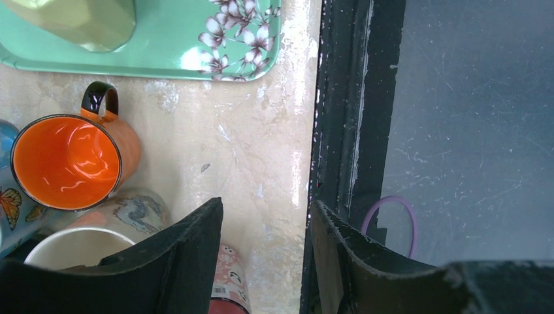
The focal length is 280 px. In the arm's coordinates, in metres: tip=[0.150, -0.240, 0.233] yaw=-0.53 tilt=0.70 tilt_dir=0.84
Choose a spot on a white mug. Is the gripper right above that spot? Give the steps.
White mug: at (127, 218)
Going straight down, the gripper lands at: (244, 151)
Error right in the picture ≈ -0.110 m
Error up in the picture ≈ -0.046 m
Picture right, in the arm's axes = (cos(yaw), sin(yaw)) = (cos(-0.53), sin(-0.53)) = (0.863, -0.506)
Picture up, in the arm's axes = (-sin(yaw), cos(yaw)) = (0.506, 0.863)
Move = error right × picture right + error up × picture up = -0.110 × (0.863, -0.506) + (-0.046) × (0.506, 0.863) = (-0.118, 0.016) m
Target = tip + move = (0.150, -0.240) + (-0.118, 0.016) = (0.032, -0.224) m
Distance to move = √((-0.118)² + 0.016²) = 0.119 m
Lined up (within 0.02 m)? 0.119 ≥ 0.02, so no
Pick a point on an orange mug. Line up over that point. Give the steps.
Orange mug: at (76, 152)
Going straight down, the gripper lands at: (244, 151)
Error right in the picture ≈ -0.191 m
Error up in the picture ≈ 0.003 m
Picture right, in the arm's axes = (cos(yaw), sin(yaw)) = (cos(-0.53), sin(-0.53)) = (0.863, -0.506)
Picture up, in the arm's axes = (-sin(yaw), cos(yaw)) = (0.506, 0.863)
Move = error right × picture right + error up × picture up = -0.191 × (0.863, -0.506) + 0.003 × (0.506, 0.863) = (-0.163, 0.099) m
Target = tip + move = (0.150, -0.240) + (-0.163, 0.099) = (-0.013, -0.141) m
Distance to move = √((-0.163)² + 0.099²) = 0.191 m
Lined up before moving (within 0.02 m)? 0.191 ≥ 0.02, so no
